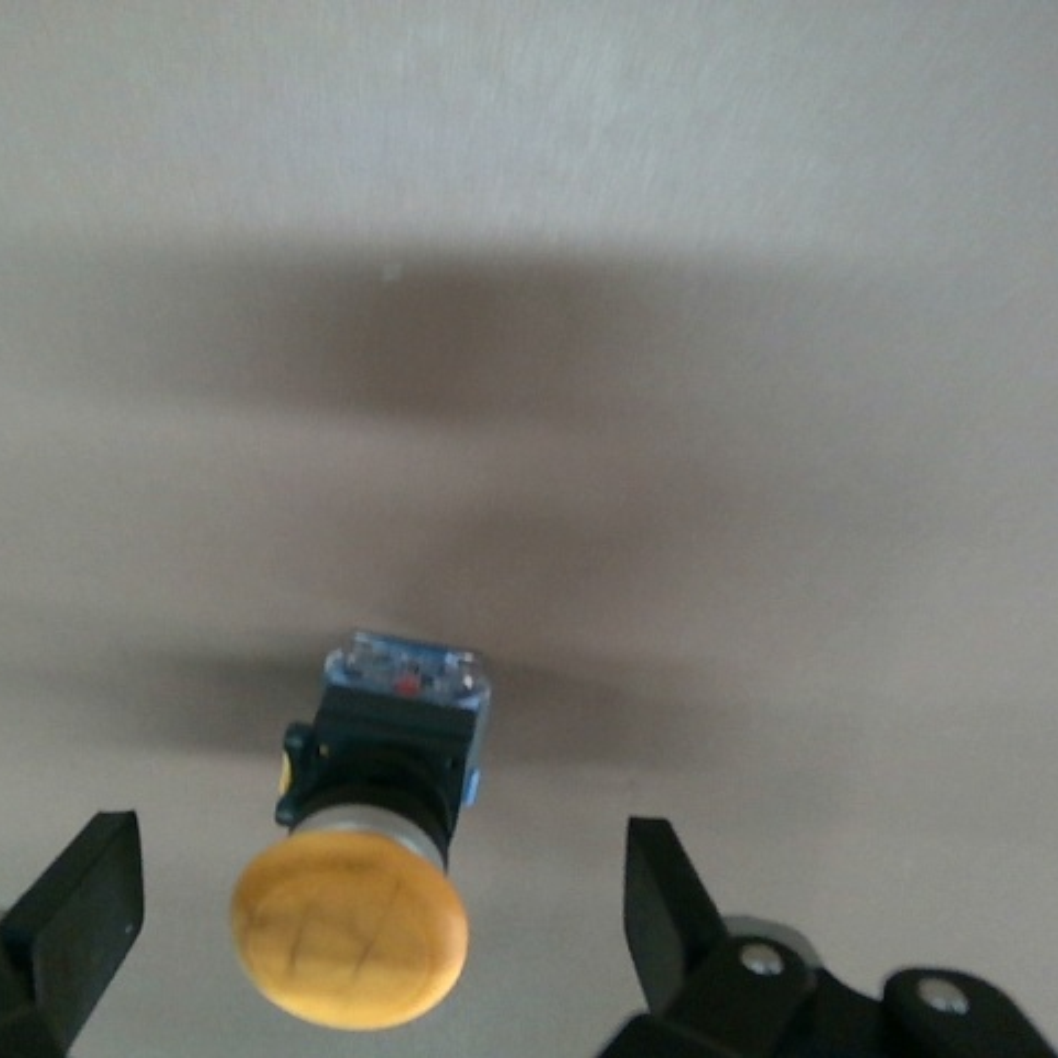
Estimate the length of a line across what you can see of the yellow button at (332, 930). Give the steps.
Real span ≈ 3.7 cm
Endpoints: (234, 930), (466, 930)
Apparent span = 466 - 234 = 232 px
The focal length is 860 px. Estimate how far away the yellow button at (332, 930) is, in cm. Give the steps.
Distance from the camera = focal length × real span / apparent span = 860 × 3.7 / 232 = 13.7 cm
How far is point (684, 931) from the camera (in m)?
0.115
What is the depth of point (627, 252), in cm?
17.2
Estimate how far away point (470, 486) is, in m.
0.191
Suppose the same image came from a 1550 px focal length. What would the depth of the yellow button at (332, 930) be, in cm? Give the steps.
Distance from the camera = focal length × real span / apparent span = 1550 × 3.7 / 232 = 24.7 cm
